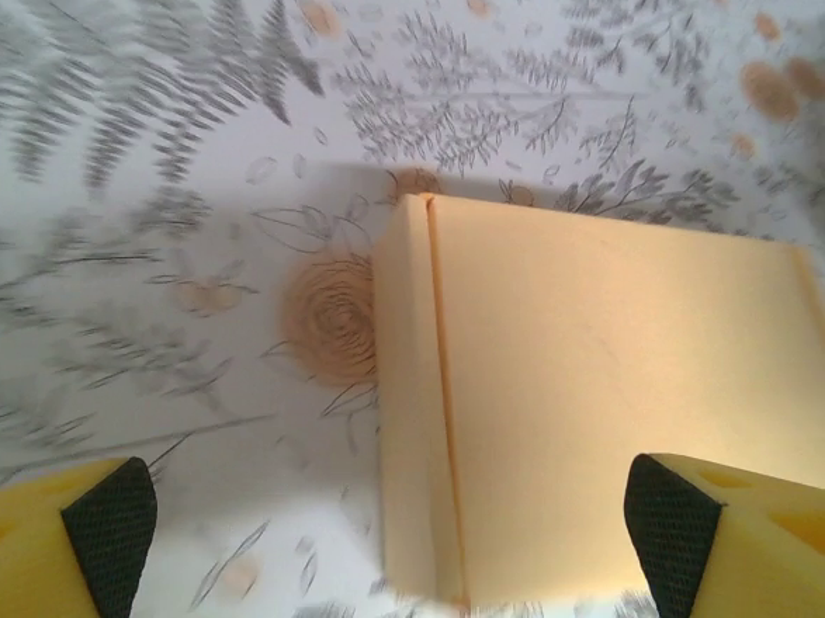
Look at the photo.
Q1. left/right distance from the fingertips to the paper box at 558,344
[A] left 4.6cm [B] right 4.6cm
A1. [B]

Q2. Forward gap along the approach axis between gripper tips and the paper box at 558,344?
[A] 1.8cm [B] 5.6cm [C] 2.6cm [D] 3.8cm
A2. [B]

